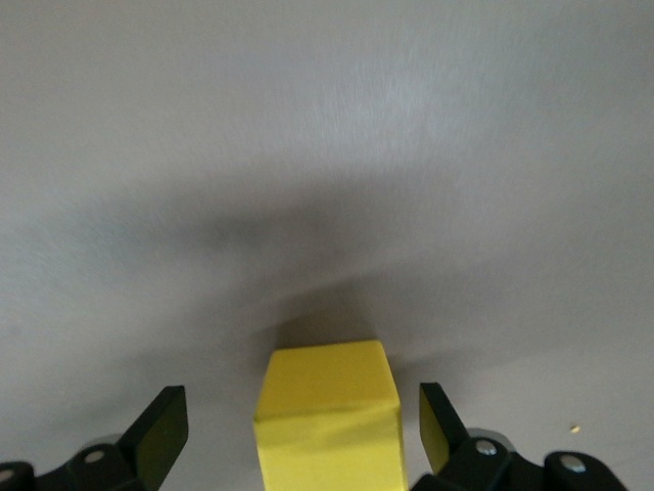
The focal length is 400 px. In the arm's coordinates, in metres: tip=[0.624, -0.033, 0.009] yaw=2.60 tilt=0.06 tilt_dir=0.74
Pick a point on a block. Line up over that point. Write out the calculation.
Block: at (328, 419)
Going straight down, the gripper lands at: (303, 391)
Offset right in the picture ≈ 0.011 m
Offset up in the picture ≈ 0.010 m, ignoring height (the point only appears below the landing spot because of the viewpoint)
Picture right, in the arm's axes = (cos(yaw), sin(yaw)) = (cos(2.60), sin(2.60)) = (-0.857, 0.516)
Picture up, in the arm's axes = (-sin(yaw), cos(yaw)) = (-0.516, -0.857)
Move = offset right * picture right + offset up * picture up = 0.011 * (-0.857, 0.516) + 0.010 * (-0.516, -0.857) = (-0.015, -0.003) m
Target = tip + move = (0.624, -0.033) + (-0.015, -0.003) = (0.609, -0.036) m
Length of the move = sqrt((-0.015)^2 + (-0.003)^2) = 0.015 m
Lined up before moving (within 0.02 m)? 0.015 < 0.02, so yes
